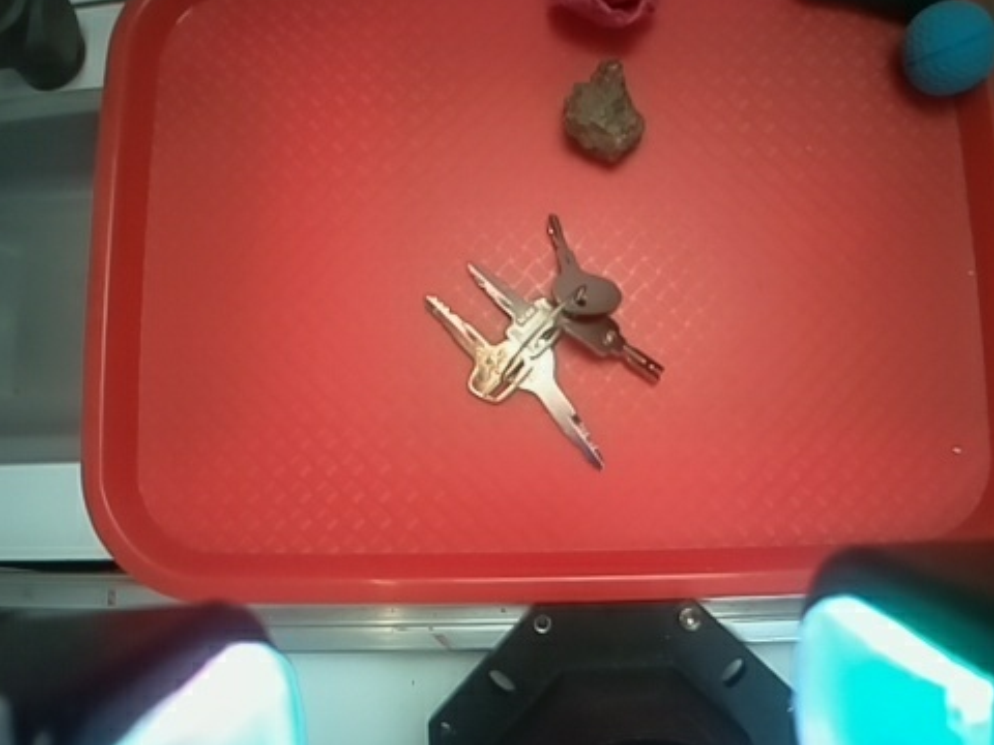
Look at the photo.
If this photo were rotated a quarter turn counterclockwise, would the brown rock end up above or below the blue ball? below
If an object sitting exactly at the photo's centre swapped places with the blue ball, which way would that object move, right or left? right
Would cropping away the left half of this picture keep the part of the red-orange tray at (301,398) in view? no
